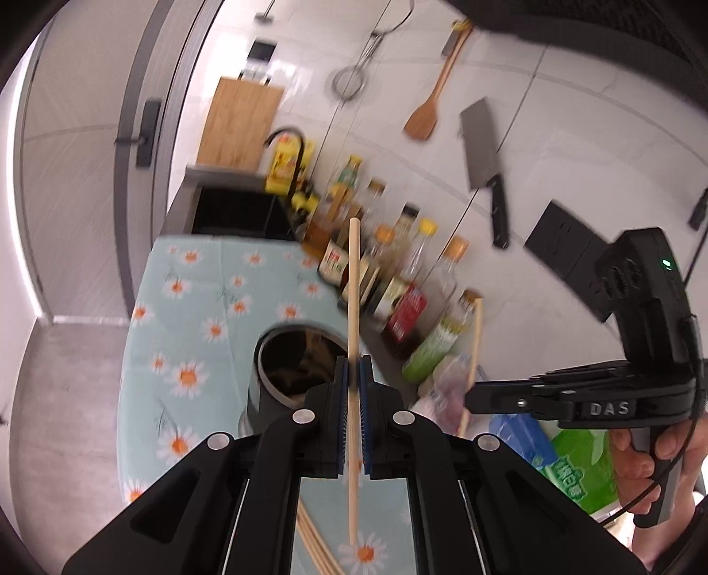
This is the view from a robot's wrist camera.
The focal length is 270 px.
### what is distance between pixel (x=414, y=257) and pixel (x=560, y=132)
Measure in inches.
14.0

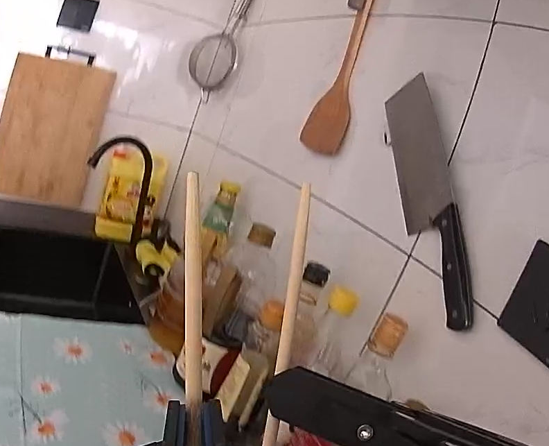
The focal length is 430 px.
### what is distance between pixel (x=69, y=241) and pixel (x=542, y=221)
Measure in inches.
38.7

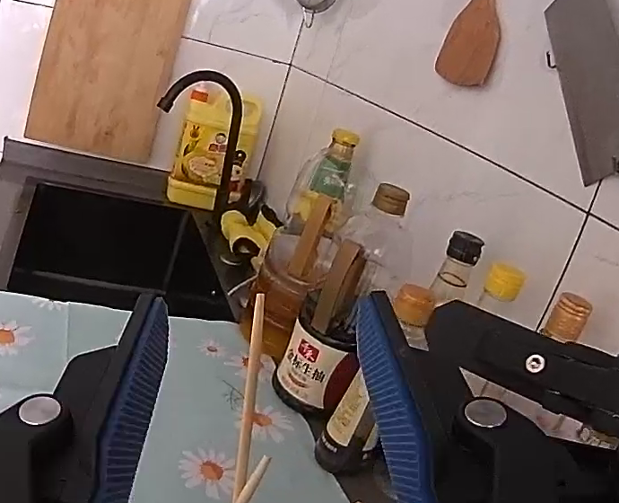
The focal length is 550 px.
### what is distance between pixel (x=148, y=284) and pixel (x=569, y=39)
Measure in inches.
35.6

